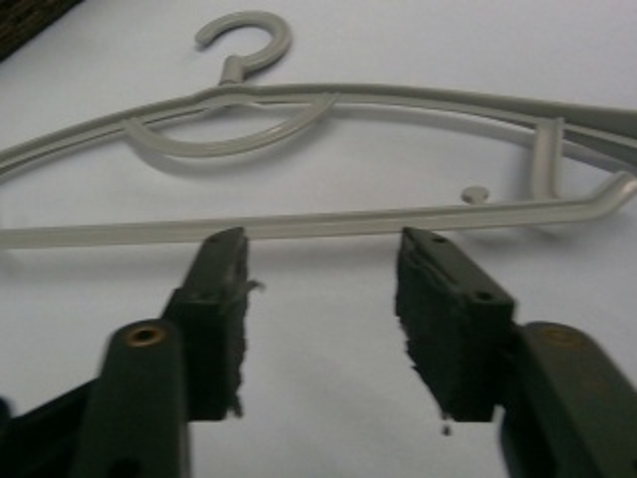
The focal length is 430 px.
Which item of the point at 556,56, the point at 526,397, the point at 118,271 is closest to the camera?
the point at 526,397

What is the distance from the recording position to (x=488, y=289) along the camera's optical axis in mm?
78

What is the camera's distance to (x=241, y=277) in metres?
0.088

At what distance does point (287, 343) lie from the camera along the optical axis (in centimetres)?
17.6

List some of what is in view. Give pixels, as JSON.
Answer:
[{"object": "hanger", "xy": [263, 162]}]

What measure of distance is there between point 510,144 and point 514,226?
5.5 cm

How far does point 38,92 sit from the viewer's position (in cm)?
27.8

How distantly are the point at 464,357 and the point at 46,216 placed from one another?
9.04 inches

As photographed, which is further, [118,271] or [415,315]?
[118,271]

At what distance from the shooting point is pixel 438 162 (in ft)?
0.696

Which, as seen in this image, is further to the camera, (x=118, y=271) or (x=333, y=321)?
(x=118, y=271)

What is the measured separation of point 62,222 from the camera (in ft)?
0.724

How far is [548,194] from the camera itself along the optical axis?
7.27 inches

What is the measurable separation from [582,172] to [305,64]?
0.513ft

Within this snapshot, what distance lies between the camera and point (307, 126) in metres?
0.232

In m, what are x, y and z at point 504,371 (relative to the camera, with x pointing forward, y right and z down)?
(0.075, 0.031, 0.022)

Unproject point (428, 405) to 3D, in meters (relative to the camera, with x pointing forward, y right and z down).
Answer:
(0.159, 0.039, 0.060)

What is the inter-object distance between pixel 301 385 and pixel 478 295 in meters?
0.107
